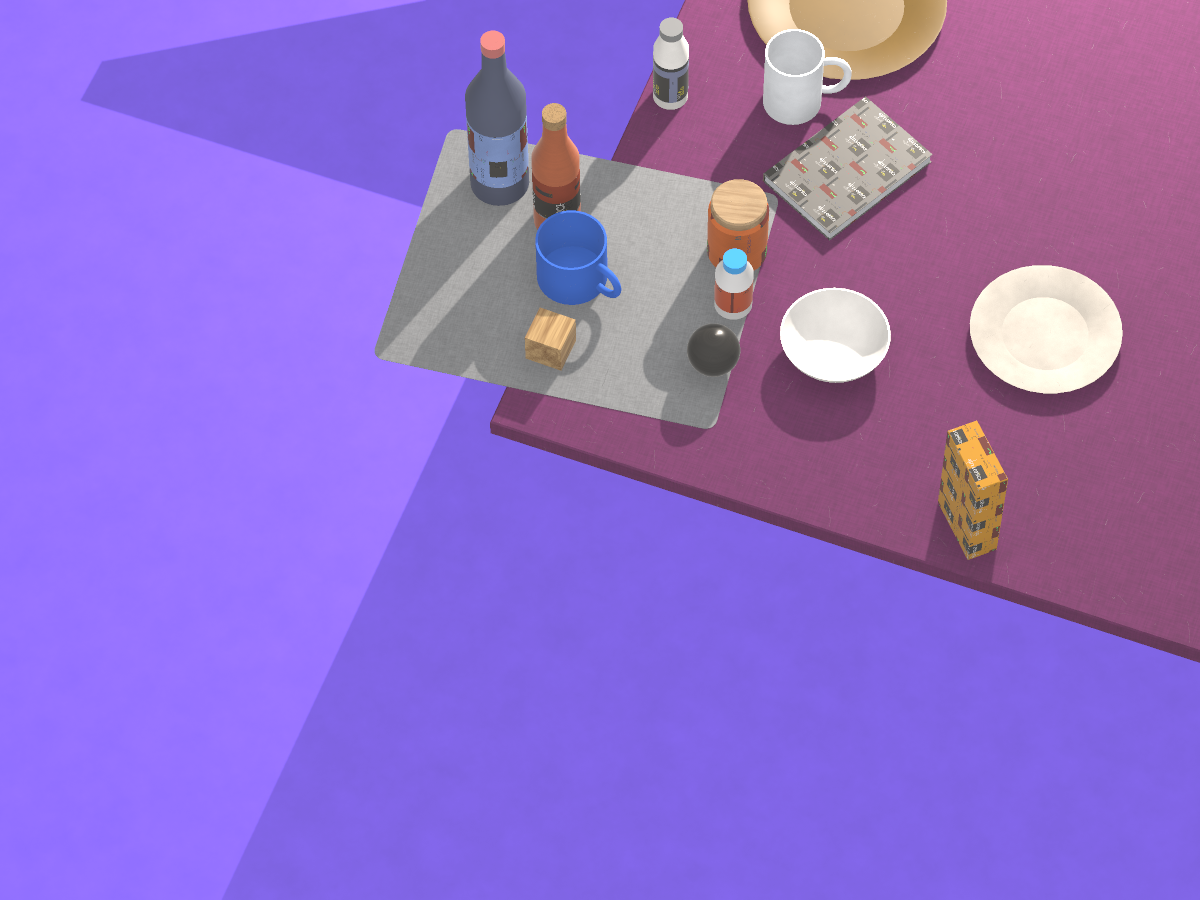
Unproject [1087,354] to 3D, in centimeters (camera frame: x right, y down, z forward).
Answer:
(60.9, -11.9, 486.9)

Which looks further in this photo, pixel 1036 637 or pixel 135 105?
pixel 135 105

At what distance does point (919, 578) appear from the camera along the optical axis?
18.757ft

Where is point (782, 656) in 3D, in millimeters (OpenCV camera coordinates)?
(265, 299, 5653)

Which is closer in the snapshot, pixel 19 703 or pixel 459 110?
pixel 19 703

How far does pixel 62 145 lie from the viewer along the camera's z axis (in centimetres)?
612.7

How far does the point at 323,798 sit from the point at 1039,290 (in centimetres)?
133.1

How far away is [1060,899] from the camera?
17.889 ft

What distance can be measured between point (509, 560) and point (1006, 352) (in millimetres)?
1114

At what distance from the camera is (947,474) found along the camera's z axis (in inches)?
184.48

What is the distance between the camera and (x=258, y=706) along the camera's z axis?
561.7 centimetres

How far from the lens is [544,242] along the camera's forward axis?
492.1cm

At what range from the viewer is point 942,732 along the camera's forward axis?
558.8cm

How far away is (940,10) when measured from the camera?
5.135 meters

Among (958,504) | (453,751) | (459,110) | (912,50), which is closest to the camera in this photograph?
(958,504)

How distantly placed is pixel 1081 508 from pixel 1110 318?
272mm

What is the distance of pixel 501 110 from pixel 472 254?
21.9cm

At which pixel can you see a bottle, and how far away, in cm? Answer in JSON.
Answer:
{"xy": [670, 65], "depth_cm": 499.2}
